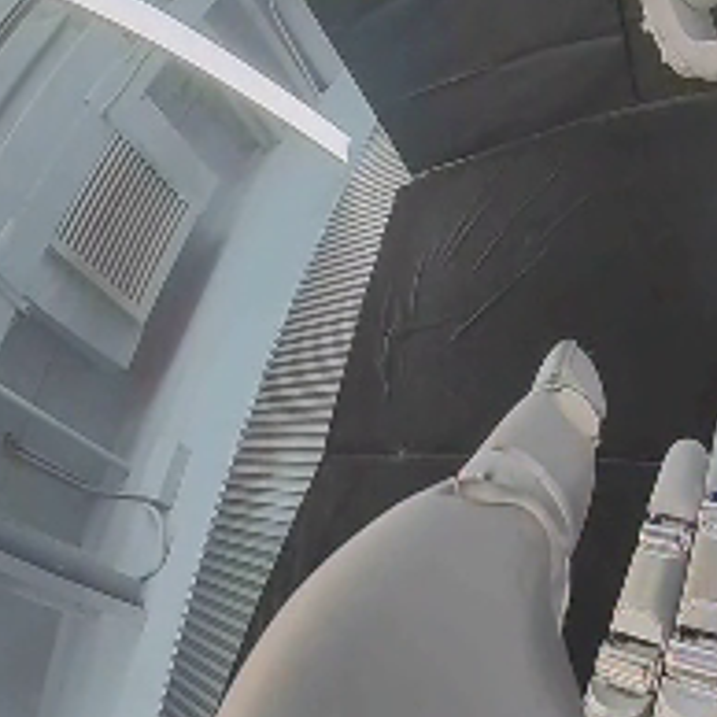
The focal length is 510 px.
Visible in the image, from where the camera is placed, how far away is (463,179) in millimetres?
1418

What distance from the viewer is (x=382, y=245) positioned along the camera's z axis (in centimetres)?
159.5

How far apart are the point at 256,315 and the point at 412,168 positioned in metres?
0.921

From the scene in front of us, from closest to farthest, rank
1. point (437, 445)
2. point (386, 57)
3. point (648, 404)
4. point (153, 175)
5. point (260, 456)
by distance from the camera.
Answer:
point (648, 404) → point (437, 445) → point (386, 57) → point (260, 456) → point (153, 175)

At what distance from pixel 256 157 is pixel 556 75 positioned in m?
2.026

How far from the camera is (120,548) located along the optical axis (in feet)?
7.370

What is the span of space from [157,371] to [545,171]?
6.641ft

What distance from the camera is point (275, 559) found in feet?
4.683

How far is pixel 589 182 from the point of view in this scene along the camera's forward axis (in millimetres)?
1054

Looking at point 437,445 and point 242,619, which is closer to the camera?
point 437,445

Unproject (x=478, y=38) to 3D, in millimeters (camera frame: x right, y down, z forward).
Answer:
(250, -646, 1182)

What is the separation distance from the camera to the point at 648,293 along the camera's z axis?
820 mm

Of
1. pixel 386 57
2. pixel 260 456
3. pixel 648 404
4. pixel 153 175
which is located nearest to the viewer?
pixel 648 404

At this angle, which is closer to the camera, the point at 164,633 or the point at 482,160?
the point at 482,160

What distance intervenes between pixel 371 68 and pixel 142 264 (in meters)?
1.560

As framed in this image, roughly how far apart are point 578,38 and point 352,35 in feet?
1.920

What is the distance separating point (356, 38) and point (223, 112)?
187.6 cm

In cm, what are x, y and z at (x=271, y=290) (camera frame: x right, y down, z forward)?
(-37.4, -24.0, 222.9)

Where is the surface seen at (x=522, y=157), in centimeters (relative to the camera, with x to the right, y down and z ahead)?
(40.0, -44.0, 126.9)

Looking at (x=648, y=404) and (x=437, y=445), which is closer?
(x=648, y=404)

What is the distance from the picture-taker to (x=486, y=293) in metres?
1.140

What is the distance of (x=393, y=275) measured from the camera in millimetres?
1471

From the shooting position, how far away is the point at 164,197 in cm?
252.6
